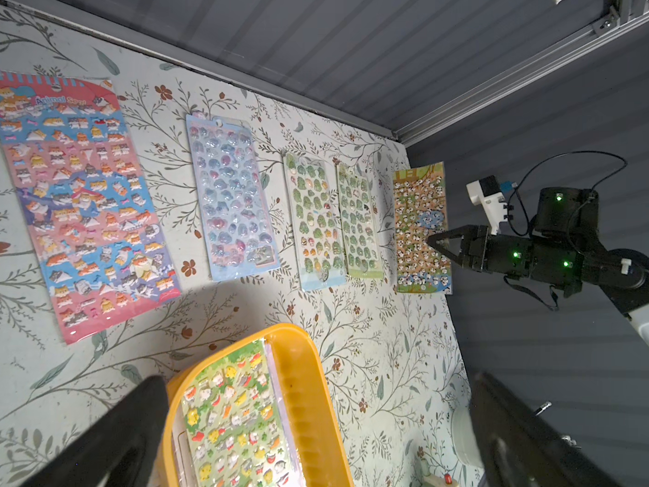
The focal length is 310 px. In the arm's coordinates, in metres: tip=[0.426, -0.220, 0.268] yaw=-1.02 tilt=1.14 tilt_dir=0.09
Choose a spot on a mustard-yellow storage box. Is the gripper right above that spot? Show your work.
Mustard-yellow storage box: at (305, 392)
Spot straight below the gripper: (110, 389)
Error right in the image ≈ 0.177 m
Error up in the image ≈ -0.004 m
Image right, in the arm's axes = (cos(yaw), sin(yaw)) = (cos(-1.02), sin(-1.02)) = (0.523, -0.852)
Image up, in the arm's axes = (-sin(yaw), cos(yaw)) = (0.852, 0.523)
Move = error right × image right + error up × image up = 0.177 × (0.523, -0.852) + (-0.004) × (0.852, 0.523) = (0.089, -0.153) m
Target = tip + move = (0.426, -0.220) + (0.089, -0.153) = (0.515, -0.373) m
Length of the move = √(0.089² + (-0.153)²) = 0.177 m
Lined up (within 0.02 m)? 0.177 ≥ 0.02, so no
